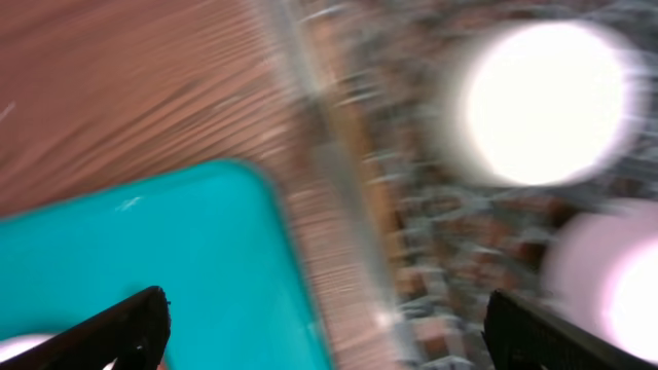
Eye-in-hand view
<question>what is distance of the point at (190, 151) to the camera
(Unit: mm) Use a full sentence.</question>
<answer>In this image, the depth of the point at (190, 151) is roughly 303 millimetres.</answer>
<question>Estimate the camera's range to the point at (262, 20). (Unit: mm) Use a full sentence.</question>
<answer>The depth of the point at (262, 20) is 277 millimetres.</answer>
<question>please estimate depth for the point at (281, 309)
(Unit: mm) Use a full sentence.</question>
<answer>The point at (281, 309) appears at a camera distance of 332 millimetres.</answer>
<question>How far is the point at (262, 20) from the point at (317, 239)? (Unit: mm) Use a full sentence.</question>
<answer>The Euclidean distance from the point at (262, 20) to the point at (317, 239) measures 200 millimetres.</answer>
